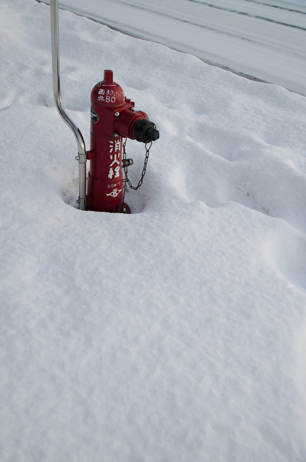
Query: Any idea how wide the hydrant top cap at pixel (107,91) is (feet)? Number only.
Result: 0.5
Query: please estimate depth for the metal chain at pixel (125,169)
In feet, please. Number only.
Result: 7.5
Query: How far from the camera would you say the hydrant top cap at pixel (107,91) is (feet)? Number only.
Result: 6.1
